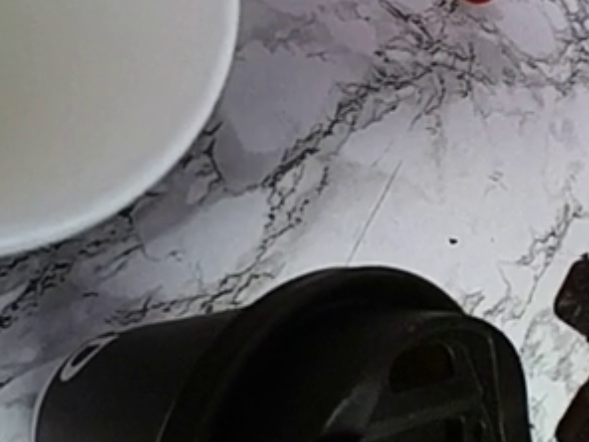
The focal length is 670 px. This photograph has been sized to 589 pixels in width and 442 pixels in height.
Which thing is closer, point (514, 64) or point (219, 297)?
point (219, 297)

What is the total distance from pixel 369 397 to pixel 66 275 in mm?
125

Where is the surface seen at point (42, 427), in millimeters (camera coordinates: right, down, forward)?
(-65, 56, 165)

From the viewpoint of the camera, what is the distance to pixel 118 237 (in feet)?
0.694

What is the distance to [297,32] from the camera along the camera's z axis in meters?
0.277

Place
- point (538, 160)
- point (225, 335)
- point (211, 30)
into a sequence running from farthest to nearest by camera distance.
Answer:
point (538, 160)
point (225, 335)
point (211, 30)

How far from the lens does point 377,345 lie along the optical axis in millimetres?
106

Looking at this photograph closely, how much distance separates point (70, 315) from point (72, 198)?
13.3 centimetres

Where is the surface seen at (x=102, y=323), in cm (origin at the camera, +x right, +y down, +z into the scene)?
(-5.9, 3.3, 20.4)

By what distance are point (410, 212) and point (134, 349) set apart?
0.630 ft

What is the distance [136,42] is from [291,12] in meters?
0.190

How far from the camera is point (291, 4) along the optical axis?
27.8 cm

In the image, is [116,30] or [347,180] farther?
[347,180]

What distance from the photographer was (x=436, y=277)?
31.5cm

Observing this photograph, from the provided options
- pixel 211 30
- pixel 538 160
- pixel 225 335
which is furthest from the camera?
pixel 538 160

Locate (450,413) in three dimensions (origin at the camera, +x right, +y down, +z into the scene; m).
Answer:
(0.029, 0.035, 0.118)

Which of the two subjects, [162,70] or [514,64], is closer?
[162,70]

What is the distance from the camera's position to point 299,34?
27.8 cm

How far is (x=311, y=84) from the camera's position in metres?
0.278

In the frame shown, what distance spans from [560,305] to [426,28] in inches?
9.09

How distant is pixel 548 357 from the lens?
37.8cm

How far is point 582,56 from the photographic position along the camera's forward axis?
47.8 cm
